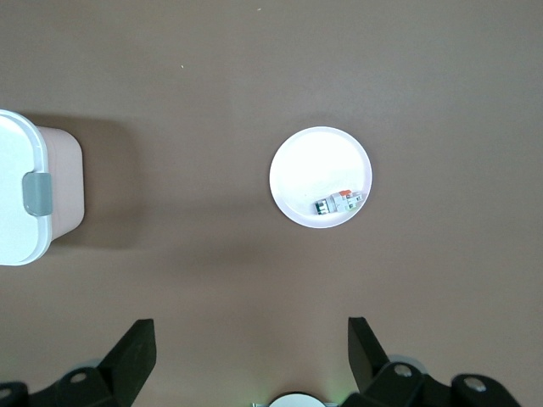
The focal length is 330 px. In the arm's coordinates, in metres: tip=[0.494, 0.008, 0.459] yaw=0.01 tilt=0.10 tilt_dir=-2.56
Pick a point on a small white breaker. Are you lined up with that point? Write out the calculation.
Small white breaker: pixel (338, 204)
Where the gripper would land: (284, 196)
Gap right in the image ≈ 0.096 m
Gap up in the image ≈ -0.012 m
Image right, in the arm's axes = (cos(yaw), sin(yaw)) = (cos(0.01), sin(0.01)) = (1.000, 0.010)
Image up, in the arm's axes = (-sin(yaw), cos(yaw)) = (-0.010, 1.000)
Move = gap right × image right + gap up × image up = 0.096 × (1.000, 0.010) + (-0.012) × (-0.010, 1.000) = (0.096, -0.011) m
Goal = tip + move = (0.494, 0.008) + (0.096, -0.011) = (0.590, -0.003) m
Length of the move = √(0.096² + (-0.011)²) = 0.097 m
Lined up (within 0.02 m)? 0.097 ≥ 0.02, so no
